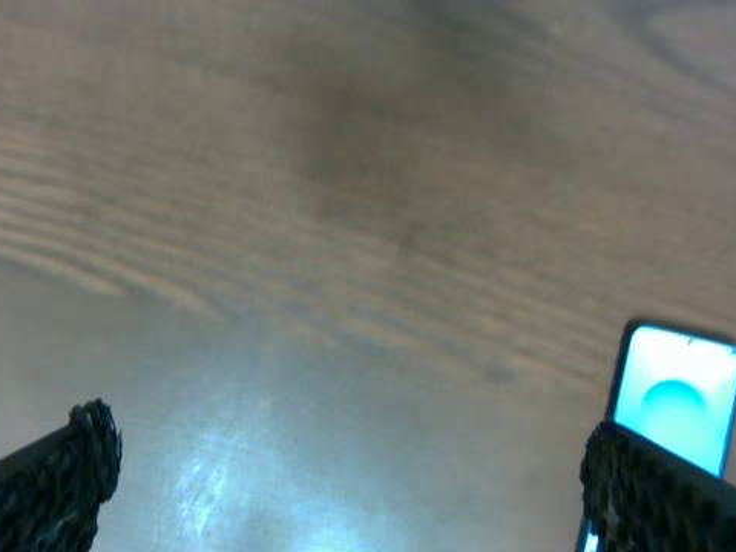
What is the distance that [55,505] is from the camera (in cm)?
8.0

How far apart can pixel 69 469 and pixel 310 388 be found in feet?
0.724

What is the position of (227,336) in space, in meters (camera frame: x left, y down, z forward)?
(0.085, 0.036, 0.297)

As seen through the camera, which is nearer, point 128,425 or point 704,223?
point 128,425

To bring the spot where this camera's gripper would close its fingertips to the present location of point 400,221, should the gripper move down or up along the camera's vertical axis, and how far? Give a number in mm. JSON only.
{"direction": "up", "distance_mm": 67}

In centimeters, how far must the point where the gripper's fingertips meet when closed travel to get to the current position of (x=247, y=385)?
21.6

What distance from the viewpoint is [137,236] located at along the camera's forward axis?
0.963 ft

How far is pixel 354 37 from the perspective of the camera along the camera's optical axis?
309 millimetres

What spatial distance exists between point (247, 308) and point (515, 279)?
0.166m

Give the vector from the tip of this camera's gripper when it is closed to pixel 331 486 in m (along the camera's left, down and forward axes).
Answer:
(0.018, 0.094, 0.205)

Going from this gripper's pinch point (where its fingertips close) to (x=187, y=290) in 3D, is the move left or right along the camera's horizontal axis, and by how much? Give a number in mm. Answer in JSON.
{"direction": "left", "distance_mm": 104}

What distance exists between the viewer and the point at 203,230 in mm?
297

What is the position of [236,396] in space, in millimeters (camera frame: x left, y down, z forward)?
(79, 72, 296)

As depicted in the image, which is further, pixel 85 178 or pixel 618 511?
pixel 85 178

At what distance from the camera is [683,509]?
0.237 feet

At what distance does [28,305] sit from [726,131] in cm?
45.0

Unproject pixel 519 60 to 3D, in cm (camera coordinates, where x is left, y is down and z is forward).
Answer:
(-9.5, -13.7, 31.8)

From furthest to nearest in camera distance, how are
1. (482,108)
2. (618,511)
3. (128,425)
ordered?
(482,108)
(128,425)
(618,511)

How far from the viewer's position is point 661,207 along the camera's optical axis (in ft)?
1.061

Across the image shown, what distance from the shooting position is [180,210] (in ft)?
0.972

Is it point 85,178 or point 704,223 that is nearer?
point 85,178

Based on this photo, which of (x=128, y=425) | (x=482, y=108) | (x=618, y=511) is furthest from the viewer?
(x=482, y=108)

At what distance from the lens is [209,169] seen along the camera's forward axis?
0.299m

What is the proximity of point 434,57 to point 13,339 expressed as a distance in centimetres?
30.8

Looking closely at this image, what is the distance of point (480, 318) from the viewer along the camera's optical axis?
0.311 metres

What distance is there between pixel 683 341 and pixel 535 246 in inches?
4.26

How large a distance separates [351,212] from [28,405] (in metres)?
0.225
